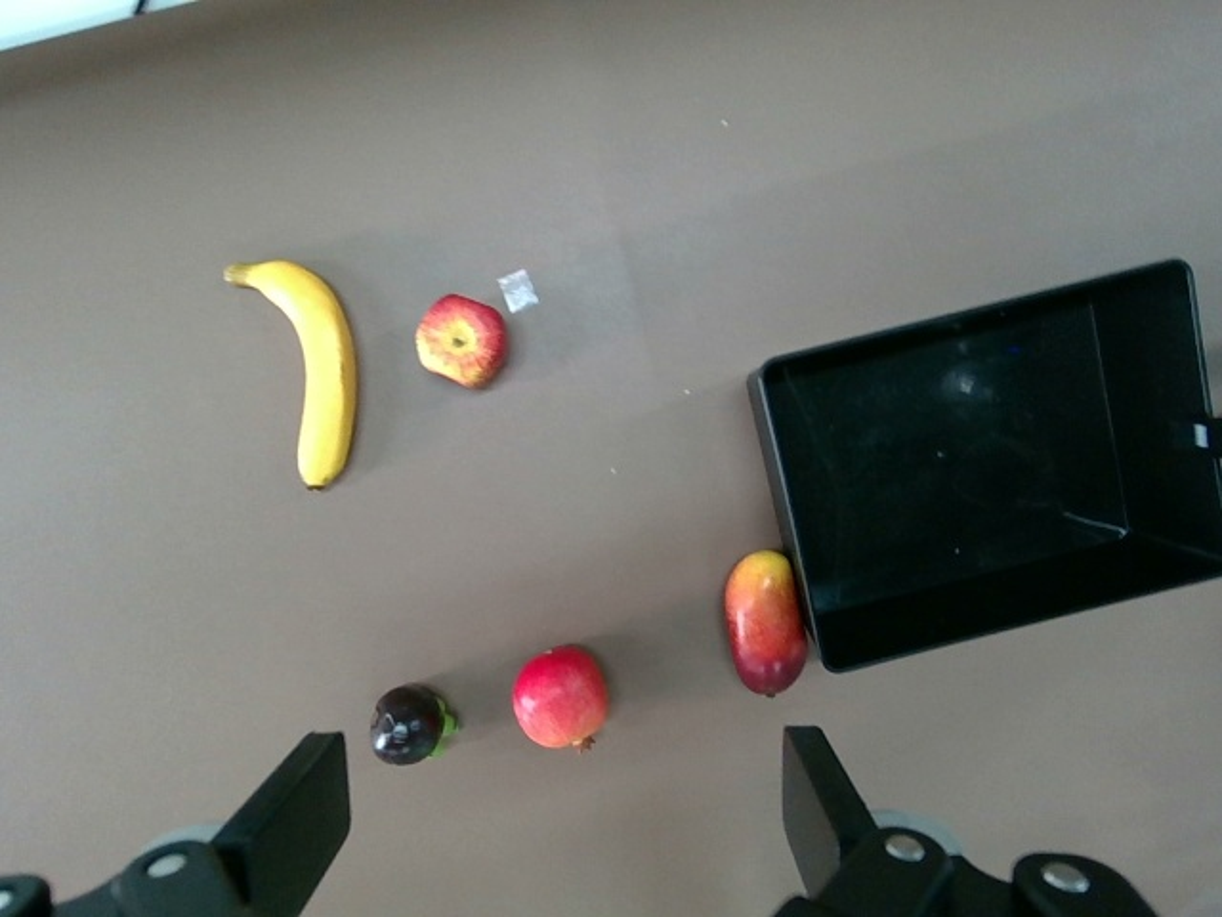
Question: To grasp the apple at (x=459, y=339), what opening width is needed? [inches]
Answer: About 2.7 in

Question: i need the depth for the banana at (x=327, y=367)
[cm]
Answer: About 58.4 cm

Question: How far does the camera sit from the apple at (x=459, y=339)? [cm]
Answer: About 55.9 cm

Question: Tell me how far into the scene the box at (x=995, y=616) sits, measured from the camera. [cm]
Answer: About 56.4 cm

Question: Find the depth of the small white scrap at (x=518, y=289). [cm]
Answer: About 60.8 cm

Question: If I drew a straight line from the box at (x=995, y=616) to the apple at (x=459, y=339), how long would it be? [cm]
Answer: About 46.1 cm

